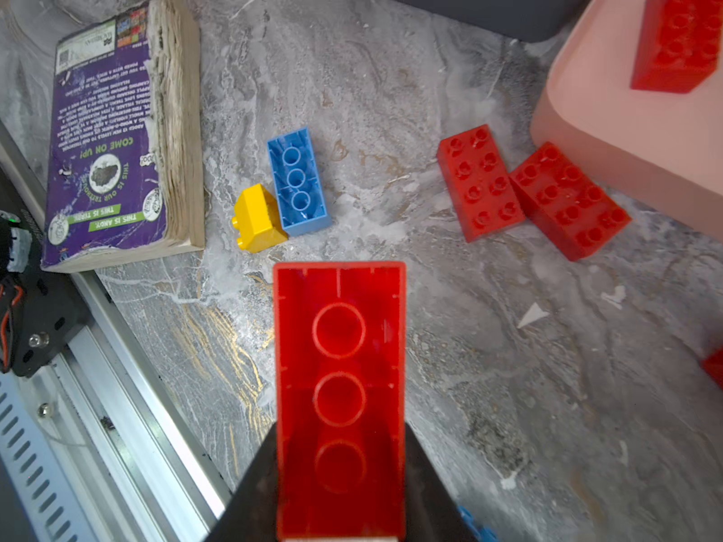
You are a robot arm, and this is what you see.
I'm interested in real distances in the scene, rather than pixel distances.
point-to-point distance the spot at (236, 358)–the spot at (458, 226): 0.179 metres
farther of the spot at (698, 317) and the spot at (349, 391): the spot at (698, 317)
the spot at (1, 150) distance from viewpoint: 0.263 metres
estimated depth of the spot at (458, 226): 0.212 metres
